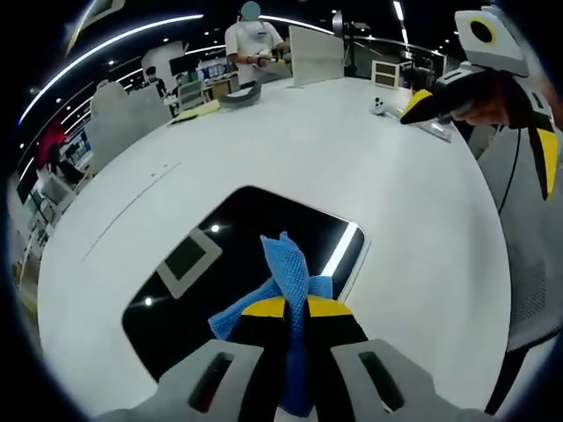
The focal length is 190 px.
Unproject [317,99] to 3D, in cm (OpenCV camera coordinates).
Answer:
(8.9, -39.8, 54.9)

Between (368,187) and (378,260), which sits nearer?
(378,260)

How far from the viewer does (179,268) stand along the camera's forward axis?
15.1 cm

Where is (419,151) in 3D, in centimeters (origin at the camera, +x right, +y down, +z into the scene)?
(24.1, -12.0, 27.5)

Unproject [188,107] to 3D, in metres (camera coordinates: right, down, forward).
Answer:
(-1.627, -1.705, 2.253)

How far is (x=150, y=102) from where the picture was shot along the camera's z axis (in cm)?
61.8

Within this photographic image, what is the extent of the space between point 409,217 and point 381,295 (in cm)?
9.8

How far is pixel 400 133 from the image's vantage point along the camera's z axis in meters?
0.331

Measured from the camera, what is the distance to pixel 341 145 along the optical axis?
0.959 feet

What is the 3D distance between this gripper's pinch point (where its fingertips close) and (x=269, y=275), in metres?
0.025

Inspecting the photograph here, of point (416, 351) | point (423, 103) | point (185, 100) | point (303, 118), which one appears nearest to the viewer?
point (416, 351)

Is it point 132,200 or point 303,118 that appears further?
point 303,118

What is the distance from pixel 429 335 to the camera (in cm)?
9.3

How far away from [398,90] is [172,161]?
125.3 centimetres

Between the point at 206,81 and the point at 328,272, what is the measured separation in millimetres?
5849

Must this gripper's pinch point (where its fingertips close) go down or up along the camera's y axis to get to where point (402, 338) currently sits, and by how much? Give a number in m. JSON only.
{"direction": "down", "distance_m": 0.043}

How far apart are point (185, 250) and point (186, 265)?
2.0 cm

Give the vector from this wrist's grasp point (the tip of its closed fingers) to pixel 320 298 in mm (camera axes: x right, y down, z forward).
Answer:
(19, -3, -26)

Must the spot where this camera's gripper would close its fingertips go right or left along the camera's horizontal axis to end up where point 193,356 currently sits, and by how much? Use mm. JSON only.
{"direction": "left", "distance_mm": 33}

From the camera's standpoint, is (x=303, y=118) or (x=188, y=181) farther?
(x=303, y=118)

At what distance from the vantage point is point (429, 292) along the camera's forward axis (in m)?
0.118

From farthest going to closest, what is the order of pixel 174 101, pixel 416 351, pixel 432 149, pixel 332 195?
1. pixel 174 101
2. pixel 432 149
3. pixel 332 195
4. pixel 416 351

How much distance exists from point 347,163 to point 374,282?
17.4cm

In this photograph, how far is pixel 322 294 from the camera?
0.397 feet

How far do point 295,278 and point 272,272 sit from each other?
1.7cm

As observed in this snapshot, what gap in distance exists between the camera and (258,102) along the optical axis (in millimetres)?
595

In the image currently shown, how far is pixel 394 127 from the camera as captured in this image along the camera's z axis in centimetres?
35.8
